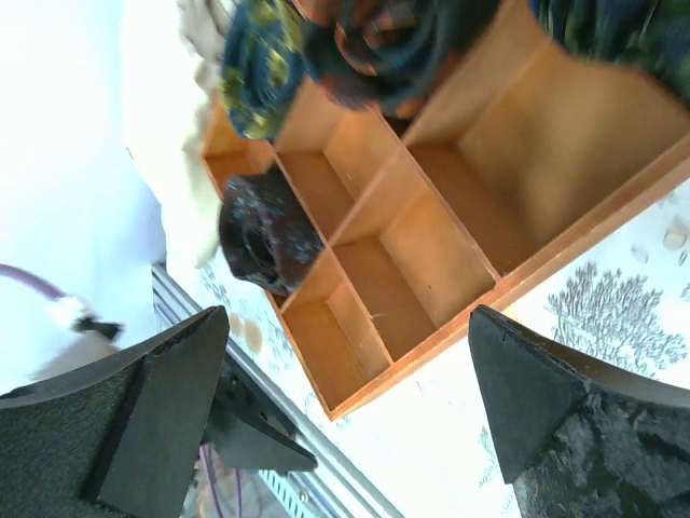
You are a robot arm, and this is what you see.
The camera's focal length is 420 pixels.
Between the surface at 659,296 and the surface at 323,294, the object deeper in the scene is the surface at 323,294.
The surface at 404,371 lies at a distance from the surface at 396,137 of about 12.3 centimeters.
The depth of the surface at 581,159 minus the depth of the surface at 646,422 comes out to 13.3 centimeters.
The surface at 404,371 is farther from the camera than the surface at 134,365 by 13.9 centimeters.
